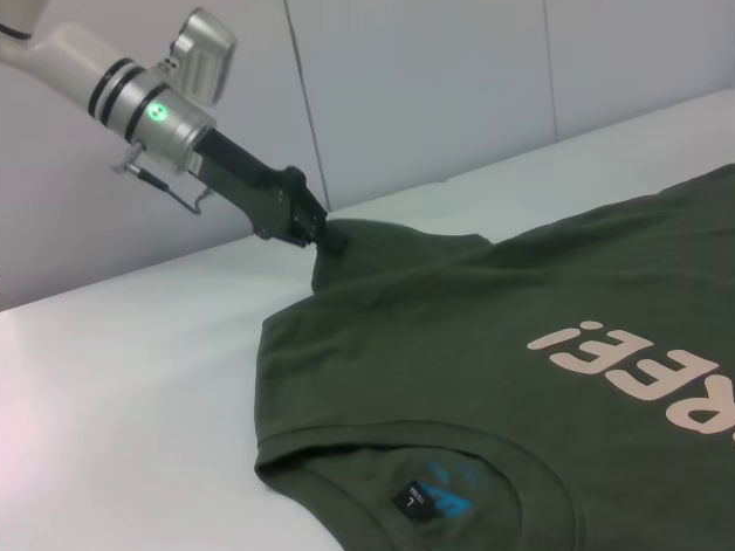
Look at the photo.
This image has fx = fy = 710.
**camera to the pale wall at (435, 77) longer than camera to the white table at (132, 392)? Write 1 for yes and 0 for no.**
1

**camera to the spot at pixel (720, 474) longer than camera to the spot at pixel (516, 177)? Write 1 for yes and 0 for no.**
0

**camera to the spot at pixel (189, 163) longer than camera to the spot at pixel (700, 443)? Write 1 for yes and 0 for no.**
1

**camera to the spot at pixel (145, 301) longer than camera to the spot at pixel (218, 364)? Write 1 for yes and 0 for no.**
1

**What depth does the camera see the spot at pixel (234, 239) at?**
About 88.7 cm

**If you stretched a string from the spot at pixel (145, 301) straight to the pale wall at (435, 77), how long would it be?**
About 50.4 cm

**What's the spatial distance between the white table at (132, 392) and the spot at pixel (218, 364)?**
About 5.9 cm

